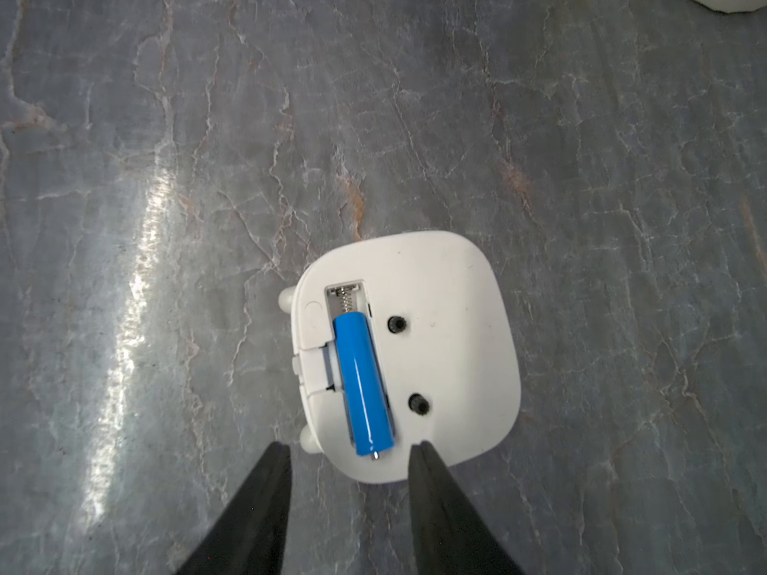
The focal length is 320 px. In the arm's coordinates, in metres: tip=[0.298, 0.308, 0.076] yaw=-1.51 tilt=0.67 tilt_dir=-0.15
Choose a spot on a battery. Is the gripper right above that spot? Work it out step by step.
Battery: at (362, 388)
Going straight down, the gripper lands at: (338, 439)
Gap right in the picture ~ 0.008 m
Gap up in the picture ~ 0.018 m
Picture right, in the arm's axes = (cos(yaw), sin(yaw)) = (cos(-1.51), sin(-1.51)) = (0.061, -0.998)
Picture up, in the arm's axes = (-sin(yaw), cos(yaw)) = (0.998, 0.061)
Move = gap right * picture right + gap up * picture up = 0.008 * (0.061, -0.998) + 0.018 * (0.998, 0.061) = (0.018, -0.007) m
Target = tip + move = (0.298, 0.308) + (0.018, -0.007) = (0.316, 0.301) m
Length of the move = sqrt(0.018**2 + (-0.007)**2) = 0.019 m
Lined up (within 0.02 m)? 0.019 < 0.02, so yes
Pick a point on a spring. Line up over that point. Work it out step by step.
Spring: at (345, 299)
Going straight down, the gripper lands at: (338, 439)
Gap right in the picture ~ 0.003 m
Gap up in the picture ~ 0.050 m
Picture right, in the arm's axes = (cos(yaw), sin(yaw)) = (cos(-1.51), sin(-1.51)) = (0.061, -0.998)
Picture up, in the arm's axes = (-sin(yaw), cos(yaw)) = (0.998, 0.061)
Move = gap right * picture right + gap up * picture up = 0.003 * (0.061, -0.998) + 0.050 * (0.998, 0.061) = (0.050, 0.000) m
Target = tip + move = (0.298, 0.308) + (0.050, 0.000) = (0.348, 0.308) m
Length of the move = sqrt(0.050**2 + 0.000**2) = 0.050 m
Lined up before moving (within 0.02 m)? 0.050 >= 0.02, so no
